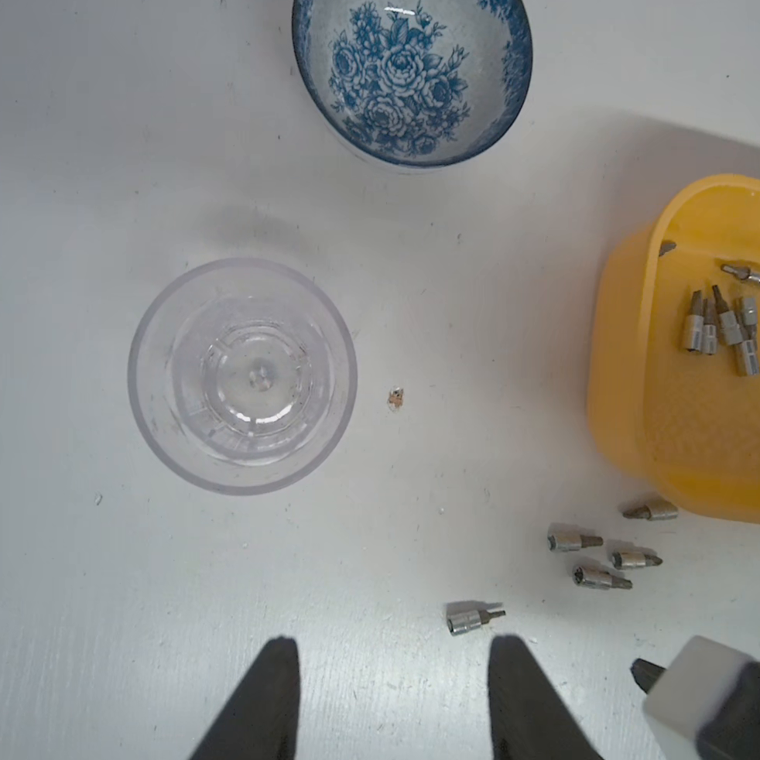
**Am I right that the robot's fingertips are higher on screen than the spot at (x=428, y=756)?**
yes

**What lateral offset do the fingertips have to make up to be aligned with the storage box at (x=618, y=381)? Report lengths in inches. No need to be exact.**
right 6

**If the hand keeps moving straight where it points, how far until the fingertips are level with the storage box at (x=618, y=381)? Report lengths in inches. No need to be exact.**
7

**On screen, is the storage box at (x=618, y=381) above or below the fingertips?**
above

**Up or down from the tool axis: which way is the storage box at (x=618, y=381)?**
down

